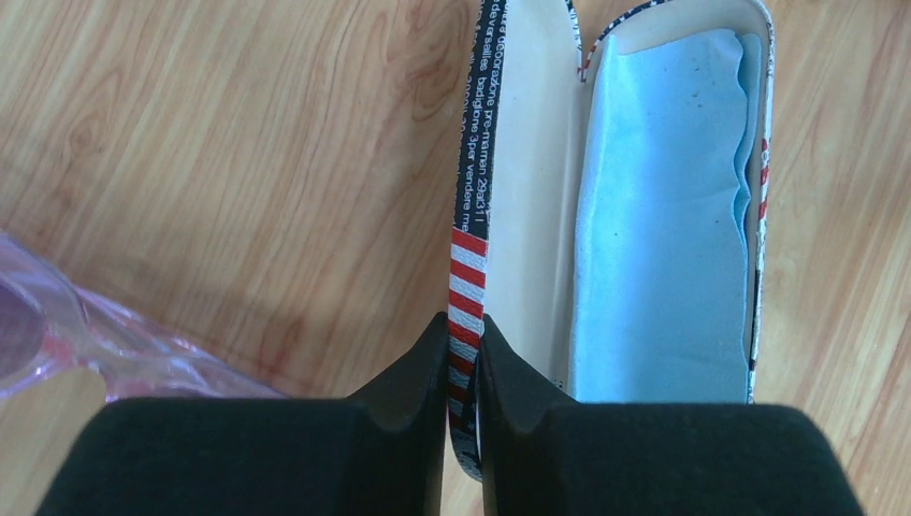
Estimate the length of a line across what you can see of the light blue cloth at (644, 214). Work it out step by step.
Real size ≈ 5.1 cm
Edges: (578, 212), (744, 219)
Size in the image = √((744 - 578)² + (219 - 212)²) = 166 px
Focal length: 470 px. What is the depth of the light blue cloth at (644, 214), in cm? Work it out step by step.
Distance = focal length × real size / size in the image = 470 × 5.1 / 166 = 14.4 cm
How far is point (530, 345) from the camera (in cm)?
15.2
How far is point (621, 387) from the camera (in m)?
0.149
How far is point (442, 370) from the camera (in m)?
0.102
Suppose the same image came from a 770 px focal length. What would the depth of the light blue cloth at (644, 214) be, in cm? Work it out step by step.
Distance = focal length × real size / size in the image = 770 × 5.1 / 166 = 23.7 cm
